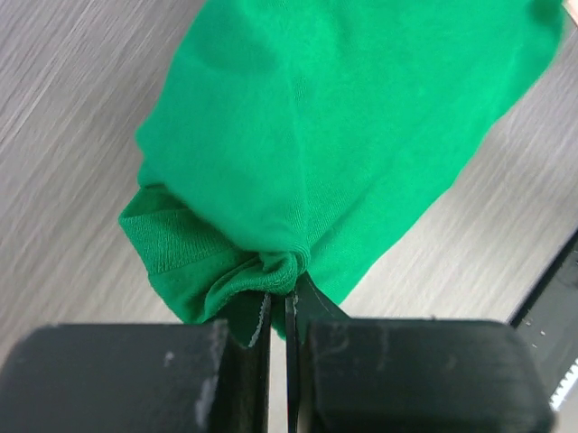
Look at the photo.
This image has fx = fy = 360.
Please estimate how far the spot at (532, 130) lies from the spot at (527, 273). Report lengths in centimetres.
15.9 cm
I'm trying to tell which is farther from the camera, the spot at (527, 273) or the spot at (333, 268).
The spot at (527, 273)
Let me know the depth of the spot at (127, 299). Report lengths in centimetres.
29.3 cm
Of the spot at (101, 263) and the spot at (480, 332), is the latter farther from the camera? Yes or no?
No
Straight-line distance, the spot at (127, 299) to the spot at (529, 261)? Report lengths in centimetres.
41.9 cm
